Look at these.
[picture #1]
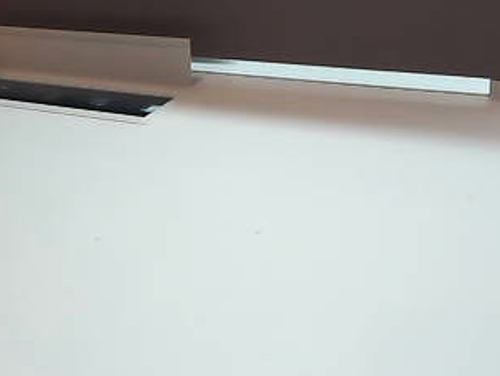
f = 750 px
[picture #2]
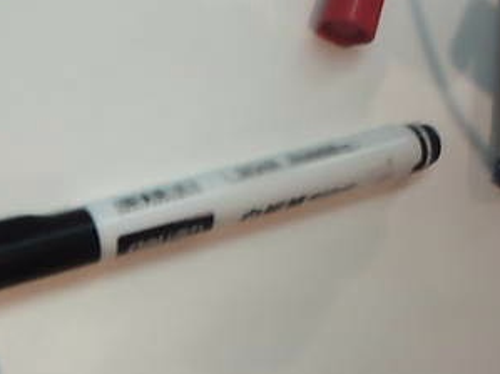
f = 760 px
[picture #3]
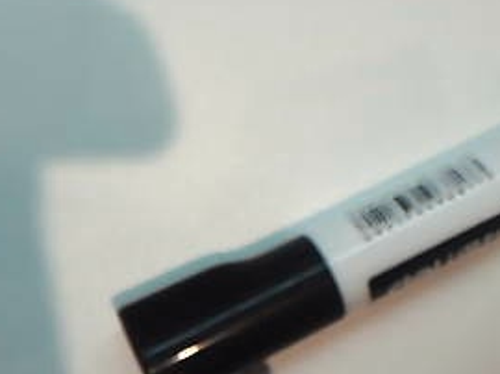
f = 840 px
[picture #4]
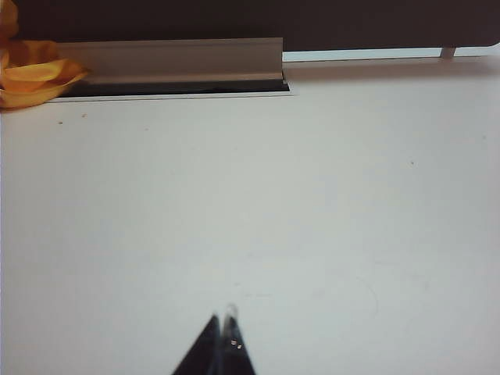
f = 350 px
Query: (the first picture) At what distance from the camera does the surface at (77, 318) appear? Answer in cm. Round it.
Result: Around 46 cm
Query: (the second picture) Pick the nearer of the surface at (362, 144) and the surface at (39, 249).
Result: The surface at (39, 249)
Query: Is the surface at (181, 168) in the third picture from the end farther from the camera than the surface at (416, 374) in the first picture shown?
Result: No
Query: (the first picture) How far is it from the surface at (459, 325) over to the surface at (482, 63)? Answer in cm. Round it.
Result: Around 35 cm
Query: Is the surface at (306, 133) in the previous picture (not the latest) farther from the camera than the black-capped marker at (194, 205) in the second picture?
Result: No
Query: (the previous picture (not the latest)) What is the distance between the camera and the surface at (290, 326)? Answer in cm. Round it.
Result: Around 12 cm
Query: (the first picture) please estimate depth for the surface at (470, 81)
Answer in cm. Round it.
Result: Around 76 cm
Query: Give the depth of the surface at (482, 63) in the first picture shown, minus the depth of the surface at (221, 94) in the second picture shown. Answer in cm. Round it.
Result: 49 cm
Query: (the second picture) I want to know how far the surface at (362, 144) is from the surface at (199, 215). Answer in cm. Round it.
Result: Around 6 cm
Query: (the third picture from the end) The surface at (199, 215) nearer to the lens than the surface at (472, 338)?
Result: Yes
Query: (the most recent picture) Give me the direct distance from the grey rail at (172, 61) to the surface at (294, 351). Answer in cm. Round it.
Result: Around 52 cm
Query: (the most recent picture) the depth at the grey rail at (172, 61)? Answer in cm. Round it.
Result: Around 60 cm
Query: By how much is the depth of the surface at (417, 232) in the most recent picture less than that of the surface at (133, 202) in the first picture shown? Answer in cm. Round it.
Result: 30 cm
